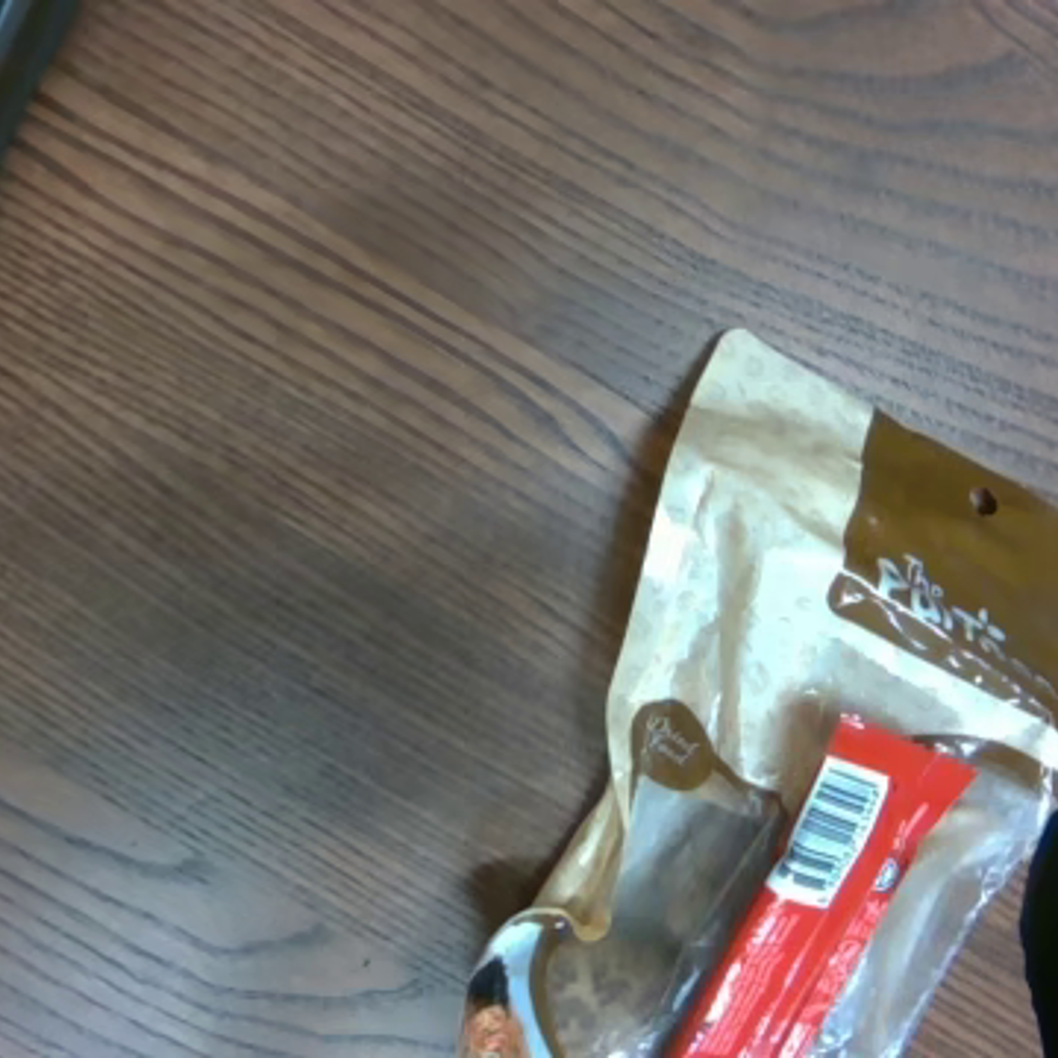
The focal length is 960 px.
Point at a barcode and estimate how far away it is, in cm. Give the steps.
Position in the image: (833, 827)
Opposite edges: (799, 901), (860, 768)
Span in the image = √((860 - 799)² + (901 - 768)²) = 146 px
Actual span ≈ 3.2 cm
Distance from the camera = focal length · actual span / span in the image = 960 · 3.2 / 146 = 21.0 cm
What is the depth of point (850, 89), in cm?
23.6
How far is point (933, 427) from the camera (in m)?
0.243
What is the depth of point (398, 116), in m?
0.239
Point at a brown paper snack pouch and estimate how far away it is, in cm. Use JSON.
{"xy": [871, 586], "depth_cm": 21.2}
